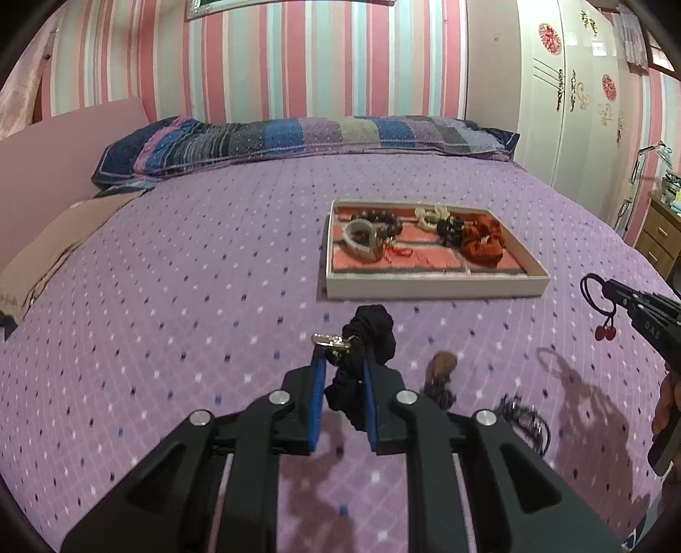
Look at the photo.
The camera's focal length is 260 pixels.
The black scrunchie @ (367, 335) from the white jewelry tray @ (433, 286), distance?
21.3 cm.

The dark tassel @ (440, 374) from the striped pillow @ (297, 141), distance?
104.8 cm.

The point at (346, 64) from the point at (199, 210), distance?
142.4 cm.

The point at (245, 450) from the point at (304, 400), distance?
2.7 cm.

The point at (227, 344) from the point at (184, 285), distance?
15.0 cm.

